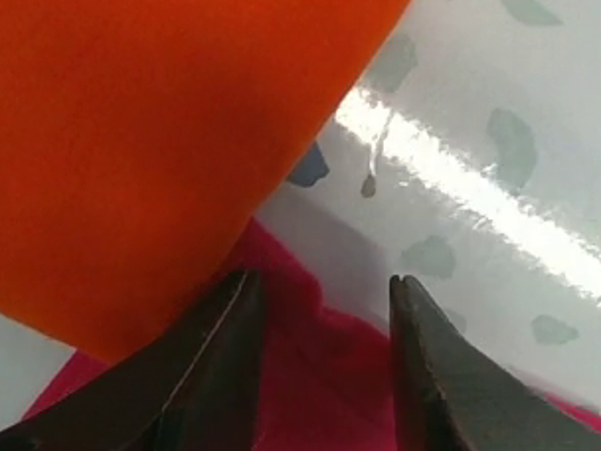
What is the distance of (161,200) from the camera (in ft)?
0.417

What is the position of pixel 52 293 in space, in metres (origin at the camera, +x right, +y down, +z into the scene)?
(-0.040, 0.011, 0.130)

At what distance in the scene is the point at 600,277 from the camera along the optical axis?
6.53 inches

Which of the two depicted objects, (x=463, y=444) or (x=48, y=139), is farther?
(x=48, y=139)

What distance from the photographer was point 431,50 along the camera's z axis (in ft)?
0.497

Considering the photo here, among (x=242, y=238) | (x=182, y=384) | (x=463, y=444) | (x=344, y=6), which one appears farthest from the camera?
(x=242, y=238)

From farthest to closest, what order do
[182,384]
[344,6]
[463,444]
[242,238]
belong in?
[242,238] → [344,6] → [182,384] → [463,444]

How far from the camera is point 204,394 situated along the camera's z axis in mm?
94

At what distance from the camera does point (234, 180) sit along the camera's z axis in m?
0.128

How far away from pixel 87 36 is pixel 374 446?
4.02 inches

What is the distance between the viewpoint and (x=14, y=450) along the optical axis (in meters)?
0.073

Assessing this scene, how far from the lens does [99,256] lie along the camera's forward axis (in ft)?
0.423

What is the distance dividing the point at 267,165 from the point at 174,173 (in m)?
0.015

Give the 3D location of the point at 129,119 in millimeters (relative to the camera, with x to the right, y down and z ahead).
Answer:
(-27, -17, 123)

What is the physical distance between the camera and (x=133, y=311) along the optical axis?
0.134 m

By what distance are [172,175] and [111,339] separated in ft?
0.102

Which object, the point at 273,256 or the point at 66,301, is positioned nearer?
the point at 66,301

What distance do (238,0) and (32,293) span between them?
58 millimetres

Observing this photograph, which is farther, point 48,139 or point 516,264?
point 516,264

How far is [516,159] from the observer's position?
0.519 feet

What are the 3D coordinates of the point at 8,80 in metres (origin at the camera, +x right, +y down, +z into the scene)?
(-0.044, -0.022, 0.120)

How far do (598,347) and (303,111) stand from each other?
0.299 feet
